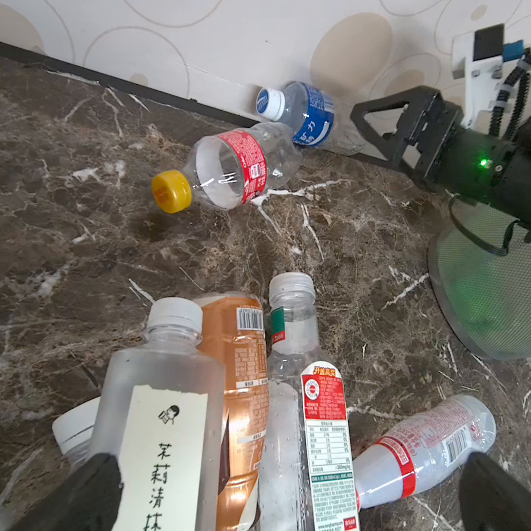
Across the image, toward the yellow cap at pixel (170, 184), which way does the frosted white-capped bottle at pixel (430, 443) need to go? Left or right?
left
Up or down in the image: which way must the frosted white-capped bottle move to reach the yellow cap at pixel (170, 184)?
up
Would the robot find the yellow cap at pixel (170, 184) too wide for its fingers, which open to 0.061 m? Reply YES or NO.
NO
